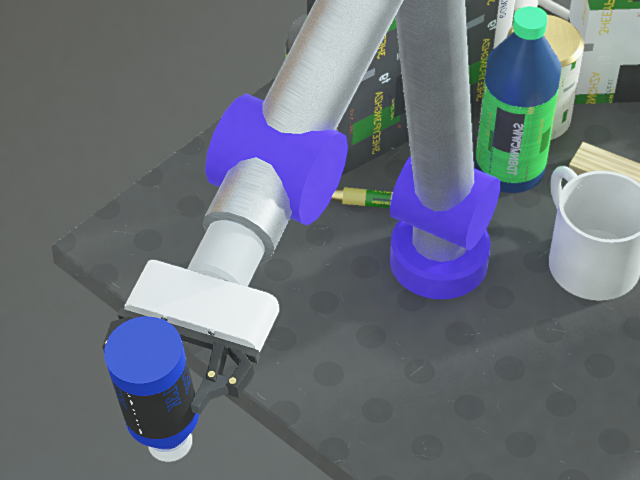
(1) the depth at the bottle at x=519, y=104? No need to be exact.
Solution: 1.6 m.
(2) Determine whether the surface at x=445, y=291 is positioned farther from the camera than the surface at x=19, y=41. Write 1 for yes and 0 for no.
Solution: 0
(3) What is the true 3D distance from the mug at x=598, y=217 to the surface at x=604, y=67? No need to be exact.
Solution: 0.2 m.
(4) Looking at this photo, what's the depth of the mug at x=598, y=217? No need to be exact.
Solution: 1.7 m.
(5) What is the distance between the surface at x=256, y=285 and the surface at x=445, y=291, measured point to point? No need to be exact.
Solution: 0.2 m.
